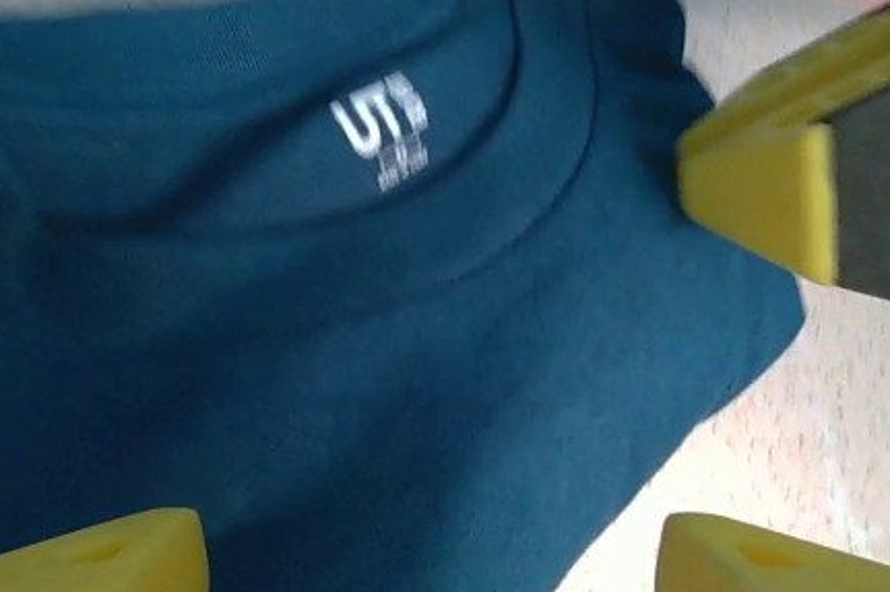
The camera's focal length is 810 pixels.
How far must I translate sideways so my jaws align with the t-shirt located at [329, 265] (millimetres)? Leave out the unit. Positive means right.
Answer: -19
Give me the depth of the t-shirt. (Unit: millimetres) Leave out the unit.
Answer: 151
